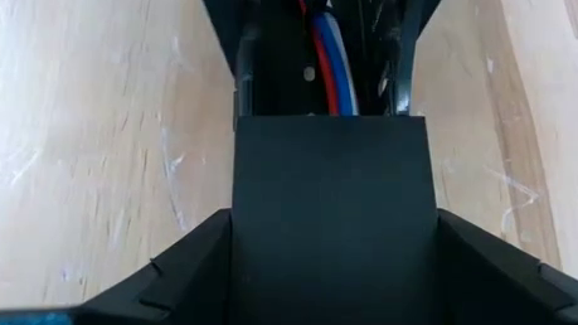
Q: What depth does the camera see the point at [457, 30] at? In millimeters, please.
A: 178 millimeters
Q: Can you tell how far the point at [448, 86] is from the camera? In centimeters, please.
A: 16.9 centimeters
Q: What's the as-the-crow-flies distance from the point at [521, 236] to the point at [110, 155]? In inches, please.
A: 6.3 inches
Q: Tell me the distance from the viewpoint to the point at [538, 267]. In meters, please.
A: 0.074 meters
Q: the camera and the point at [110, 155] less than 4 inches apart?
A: No
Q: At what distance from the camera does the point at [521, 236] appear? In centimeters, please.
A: 15.0 centimeters
